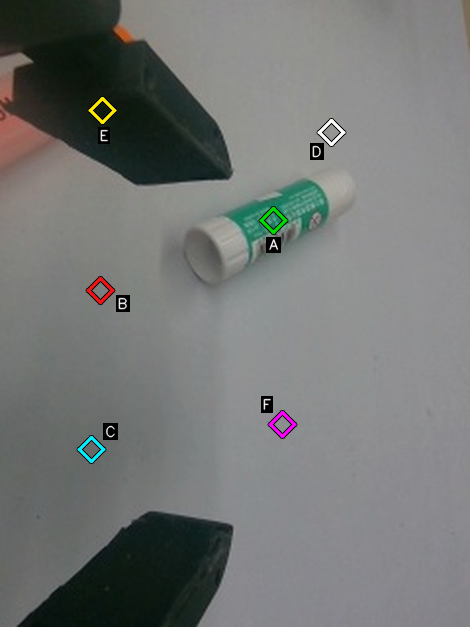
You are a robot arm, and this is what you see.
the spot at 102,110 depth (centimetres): 7
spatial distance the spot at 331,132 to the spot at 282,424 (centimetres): 18
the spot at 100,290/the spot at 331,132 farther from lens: spot at 331,132
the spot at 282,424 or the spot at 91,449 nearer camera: spot at 91,449
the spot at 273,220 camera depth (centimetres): 18
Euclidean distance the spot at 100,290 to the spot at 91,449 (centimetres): 6
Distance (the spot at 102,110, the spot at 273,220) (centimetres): 12
